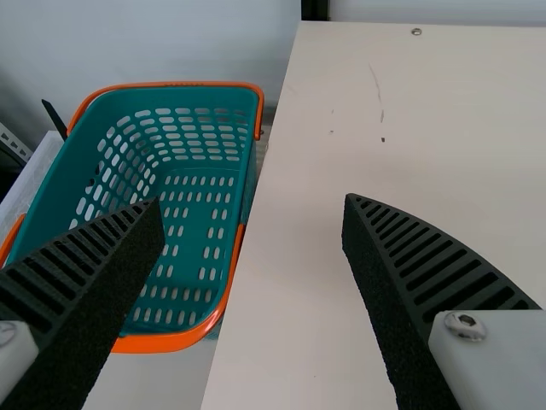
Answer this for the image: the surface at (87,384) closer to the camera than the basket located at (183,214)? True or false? True.
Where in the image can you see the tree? I can't tell, because I don't see any tree.
